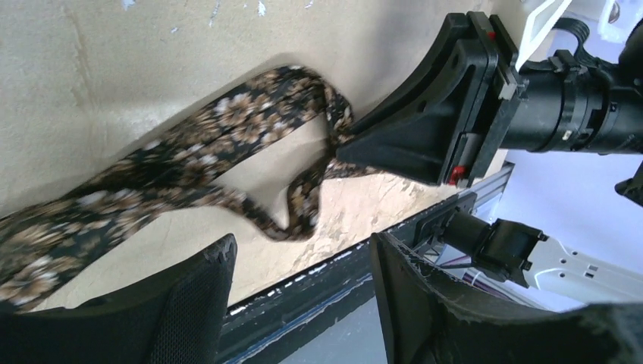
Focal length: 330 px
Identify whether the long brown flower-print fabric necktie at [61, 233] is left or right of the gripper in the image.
left

